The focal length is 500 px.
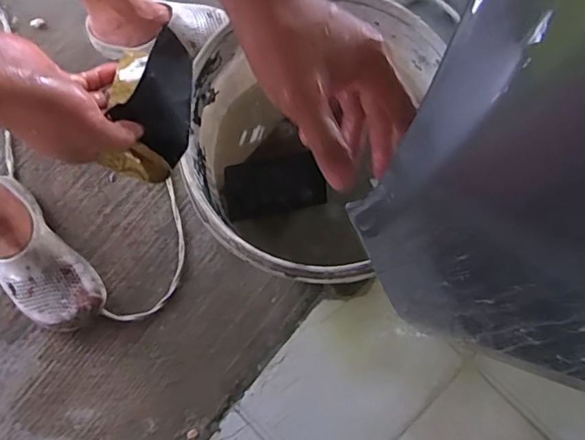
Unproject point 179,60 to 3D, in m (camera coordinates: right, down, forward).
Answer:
(-0.089, -0.126, 0.393)

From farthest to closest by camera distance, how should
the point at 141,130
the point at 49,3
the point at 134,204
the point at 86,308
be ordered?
the point at 49,3
the point at 134,204
the point at 86,308
the point at 141,130

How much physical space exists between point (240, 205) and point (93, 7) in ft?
1.36

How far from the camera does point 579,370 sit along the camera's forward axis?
1.195ft

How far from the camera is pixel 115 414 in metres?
0.75

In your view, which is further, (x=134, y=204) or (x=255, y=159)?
(x=134, y=204)

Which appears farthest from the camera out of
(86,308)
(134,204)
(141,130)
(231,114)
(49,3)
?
(49,3)

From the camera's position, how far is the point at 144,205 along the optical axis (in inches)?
32.09

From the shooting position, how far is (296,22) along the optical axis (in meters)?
0.28

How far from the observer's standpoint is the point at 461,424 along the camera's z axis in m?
0.76

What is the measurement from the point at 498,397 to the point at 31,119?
73.7 centimetres

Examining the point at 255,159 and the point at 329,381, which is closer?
the point at 255,159

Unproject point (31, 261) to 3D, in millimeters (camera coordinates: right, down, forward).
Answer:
(-388, 62, 737)

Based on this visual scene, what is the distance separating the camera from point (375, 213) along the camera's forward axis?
14.39 inches

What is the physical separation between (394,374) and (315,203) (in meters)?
0.33

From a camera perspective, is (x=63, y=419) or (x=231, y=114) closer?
(x=231, y=114)

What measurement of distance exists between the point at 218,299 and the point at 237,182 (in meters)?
0.23

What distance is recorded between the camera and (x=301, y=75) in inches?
10.95

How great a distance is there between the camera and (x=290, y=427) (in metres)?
0.75

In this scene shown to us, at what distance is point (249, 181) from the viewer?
63.5 cm

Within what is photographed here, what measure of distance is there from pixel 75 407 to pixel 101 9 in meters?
0.61

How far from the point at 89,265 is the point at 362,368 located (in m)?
0.46

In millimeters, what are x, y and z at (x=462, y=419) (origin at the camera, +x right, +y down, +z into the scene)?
(259, 304, 757)
